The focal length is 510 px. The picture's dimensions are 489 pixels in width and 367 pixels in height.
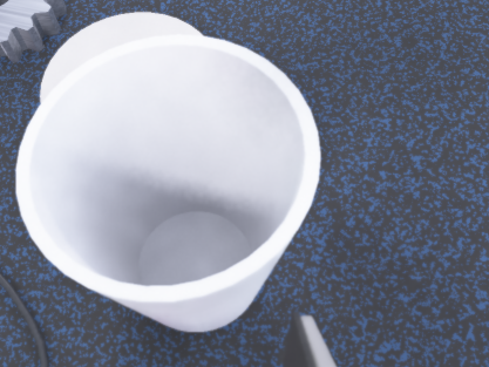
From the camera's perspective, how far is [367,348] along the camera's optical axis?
0.552 feet

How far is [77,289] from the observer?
6.95 inches

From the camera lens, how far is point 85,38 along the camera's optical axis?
20.7 centimetres

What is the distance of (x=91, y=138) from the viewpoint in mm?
133

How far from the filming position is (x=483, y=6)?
236 millimetres

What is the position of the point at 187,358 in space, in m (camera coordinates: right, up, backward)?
(-0.020, -0.059, -0.166)

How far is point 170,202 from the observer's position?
178 mm

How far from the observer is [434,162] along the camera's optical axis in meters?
0.200

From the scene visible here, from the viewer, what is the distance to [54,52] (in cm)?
22.9

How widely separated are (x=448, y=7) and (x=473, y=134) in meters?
0.064

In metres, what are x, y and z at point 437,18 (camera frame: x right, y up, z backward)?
(0.081, 0.070, -0.233)

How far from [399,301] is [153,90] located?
4.23 inches

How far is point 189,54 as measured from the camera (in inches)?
4.96

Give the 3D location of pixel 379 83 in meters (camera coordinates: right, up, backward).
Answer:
(0.054, 0.040, -0.218)
